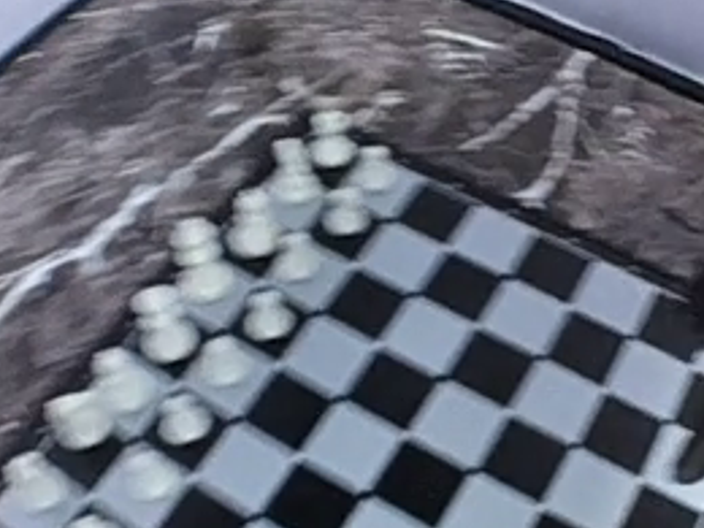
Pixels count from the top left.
Estimate the distance between the camera and the spot at (597, 288).
~16.7 inches.

Estimate the distance between the camera and the spot at (253, 1).
~22.9 inches.

Estimate the distance between the camera and the spot at (147, 123).
~20.3 inches.

Estimate the distance between the camera and the spot at (356, 261).
~17.1 inches.

Estimate the distance between the camera and the spot at (659, 274).
~16.9 inches.

Estimate the distance between the camera and the spot at (605, 12).
~23.8 inches.

